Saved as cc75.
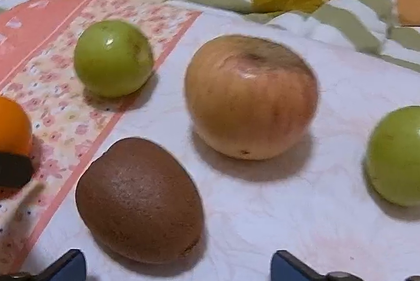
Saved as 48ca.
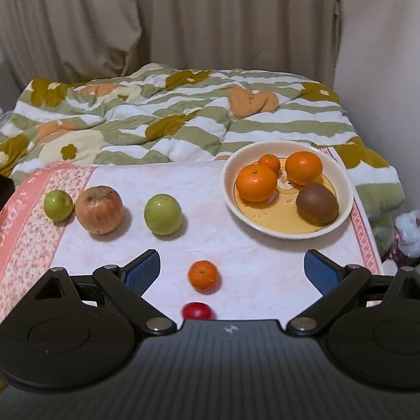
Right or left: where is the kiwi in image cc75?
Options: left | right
left
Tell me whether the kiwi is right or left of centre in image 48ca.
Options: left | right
right
